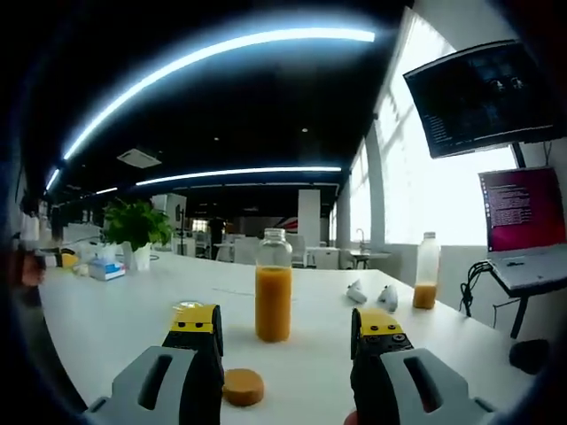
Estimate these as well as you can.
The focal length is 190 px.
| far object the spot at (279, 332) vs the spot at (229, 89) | spot at (229, 89) |
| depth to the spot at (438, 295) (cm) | 86.1 |
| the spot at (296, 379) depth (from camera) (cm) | 18.6 |
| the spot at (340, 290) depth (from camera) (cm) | 63.7 |
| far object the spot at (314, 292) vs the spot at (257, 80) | spot at (257, 80) |
